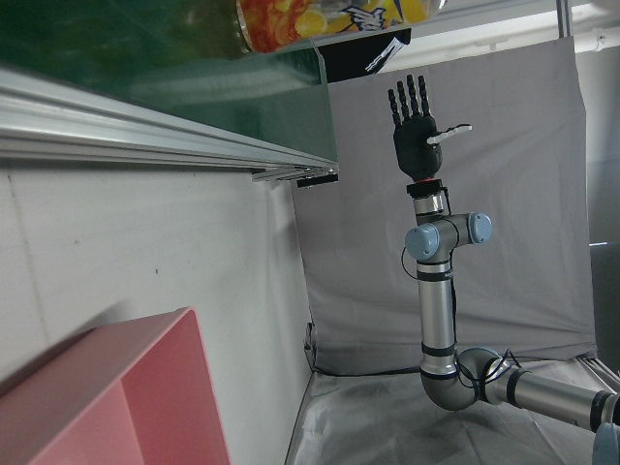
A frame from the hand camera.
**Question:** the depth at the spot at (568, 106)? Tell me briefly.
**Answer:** About 137 centimeters from the camera.

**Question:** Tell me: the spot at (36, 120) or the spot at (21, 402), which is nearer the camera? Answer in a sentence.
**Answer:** The spot at (36, 120) is the nearer one.

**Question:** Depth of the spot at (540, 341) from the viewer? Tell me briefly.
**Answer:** 148 centimeters or so.

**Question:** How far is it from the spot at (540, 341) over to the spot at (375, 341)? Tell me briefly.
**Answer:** Roughly 54 centimeters in a straight line.

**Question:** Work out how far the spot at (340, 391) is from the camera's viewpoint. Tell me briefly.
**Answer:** Close to 137 centimeters.

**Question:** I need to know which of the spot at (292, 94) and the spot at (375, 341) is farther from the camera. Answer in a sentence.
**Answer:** The spot at (375, 341) is more distant.

